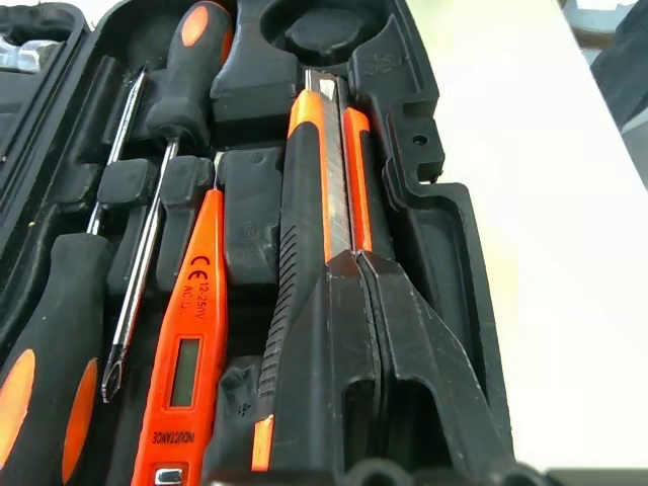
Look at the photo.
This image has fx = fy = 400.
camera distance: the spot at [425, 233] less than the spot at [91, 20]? Yes
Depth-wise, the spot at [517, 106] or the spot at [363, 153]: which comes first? The spot at [363, 153]
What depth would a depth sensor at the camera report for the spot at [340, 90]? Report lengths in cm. 14.8 centimeters
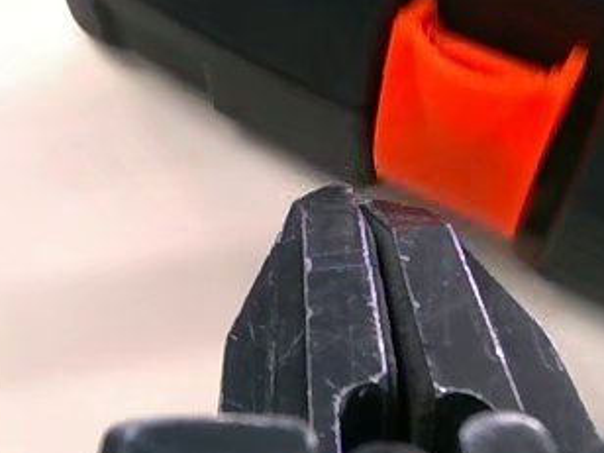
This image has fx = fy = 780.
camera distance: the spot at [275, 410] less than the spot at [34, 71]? Yes
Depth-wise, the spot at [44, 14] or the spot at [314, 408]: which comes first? The spot at [314, 408]
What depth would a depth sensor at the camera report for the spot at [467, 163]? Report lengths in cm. 13.1 centimeters
